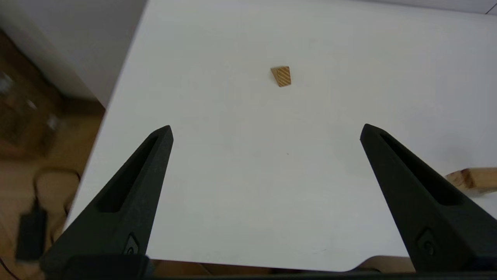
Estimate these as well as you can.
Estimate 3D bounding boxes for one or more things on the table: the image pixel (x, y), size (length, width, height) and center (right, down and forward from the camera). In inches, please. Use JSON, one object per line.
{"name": "wooden block", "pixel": [281, 74], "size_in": [1.5, 1.1, 0.8], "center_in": [2.5, -4.8, 18.7]}

